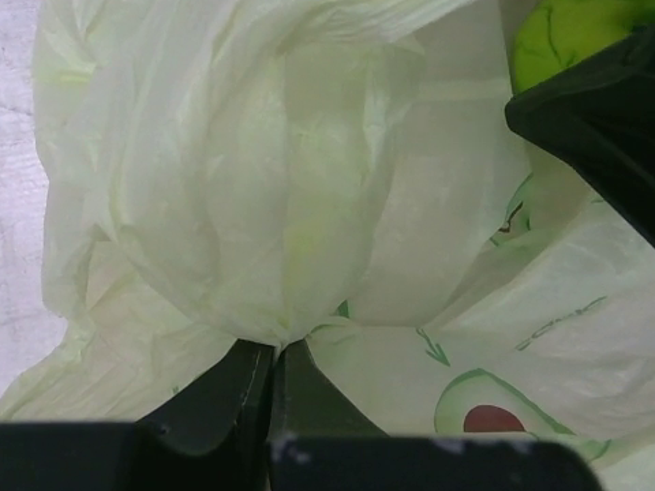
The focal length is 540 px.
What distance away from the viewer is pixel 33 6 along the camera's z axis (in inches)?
8.36

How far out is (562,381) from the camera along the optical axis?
0.762 ft

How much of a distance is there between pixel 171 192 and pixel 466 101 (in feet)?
0.592

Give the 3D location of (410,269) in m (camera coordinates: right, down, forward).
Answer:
(0.037, 0.011, 0.249)

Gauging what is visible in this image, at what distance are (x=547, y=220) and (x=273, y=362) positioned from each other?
0.626ft

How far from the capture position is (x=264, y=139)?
0.107 metres

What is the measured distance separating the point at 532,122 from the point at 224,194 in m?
0.121

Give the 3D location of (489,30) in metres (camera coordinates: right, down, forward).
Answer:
(0.070, -0.093, 0.240)

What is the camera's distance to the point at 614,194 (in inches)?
6.78

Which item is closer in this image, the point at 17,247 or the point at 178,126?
the point at 178,126

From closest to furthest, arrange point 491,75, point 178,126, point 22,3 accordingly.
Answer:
point 178,126 < point 22,3 < point 491,75

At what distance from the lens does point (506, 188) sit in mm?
256

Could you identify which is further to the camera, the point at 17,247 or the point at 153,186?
the point at 17,247

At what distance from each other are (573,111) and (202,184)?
11.7 centimetres

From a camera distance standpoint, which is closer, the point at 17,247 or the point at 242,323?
the point at 242,323

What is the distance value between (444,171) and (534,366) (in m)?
0.094

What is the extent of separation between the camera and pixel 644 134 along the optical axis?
0.149 meters

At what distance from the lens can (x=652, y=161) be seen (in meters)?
0.155

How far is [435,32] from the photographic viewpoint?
0.768 feet

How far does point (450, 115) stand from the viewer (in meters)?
0.247

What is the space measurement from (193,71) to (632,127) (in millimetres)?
119

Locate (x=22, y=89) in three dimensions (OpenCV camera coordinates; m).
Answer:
(-0.125, -0.064, 0.214)

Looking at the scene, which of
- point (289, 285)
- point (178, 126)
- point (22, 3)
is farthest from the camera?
point (22, 3)
